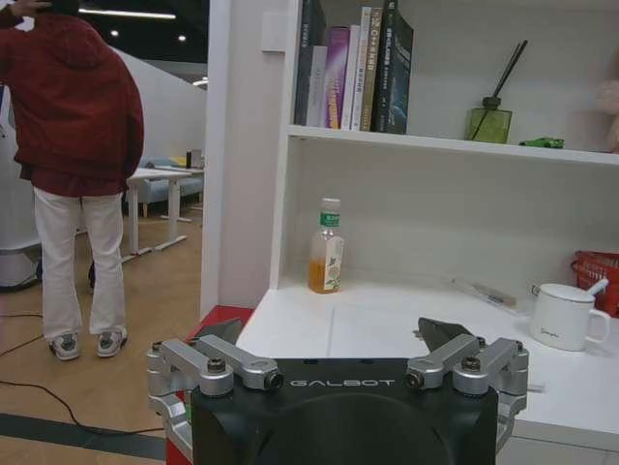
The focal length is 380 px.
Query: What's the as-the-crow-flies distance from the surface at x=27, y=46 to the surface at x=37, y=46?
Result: approx. 3.3 cm
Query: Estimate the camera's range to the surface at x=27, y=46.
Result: approx. 147.7 cm
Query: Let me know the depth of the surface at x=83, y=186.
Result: approx. 166.9 cm
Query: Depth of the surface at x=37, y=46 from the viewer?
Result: approx. 148.4 cm
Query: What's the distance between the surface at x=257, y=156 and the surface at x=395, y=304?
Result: approx. 52.7 cm
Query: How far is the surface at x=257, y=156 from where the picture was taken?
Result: approx. 102.3 cm
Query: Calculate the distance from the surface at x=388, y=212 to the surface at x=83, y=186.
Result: approx. 138.8 cm
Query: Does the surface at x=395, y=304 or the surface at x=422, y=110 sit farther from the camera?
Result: the surface at x=422, y=110
